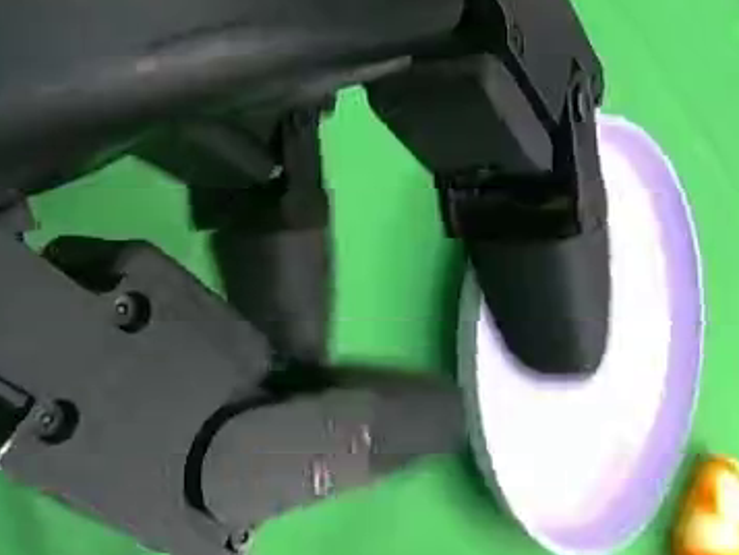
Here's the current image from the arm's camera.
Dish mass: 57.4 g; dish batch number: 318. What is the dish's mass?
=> 57.4 g
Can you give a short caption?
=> A black robotic hand grips the edge of a pale plate over a green surface.
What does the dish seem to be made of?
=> It looks like smooth plastic, though it could be a glazed ceramic.
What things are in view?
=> Black robotic hand, white and purple plate, orange-yellow object, green surface
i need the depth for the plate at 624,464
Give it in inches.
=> ~15.6 in
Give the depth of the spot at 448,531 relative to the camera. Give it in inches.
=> ~12.6 in
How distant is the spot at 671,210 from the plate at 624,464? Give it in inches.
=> ~5.2 in
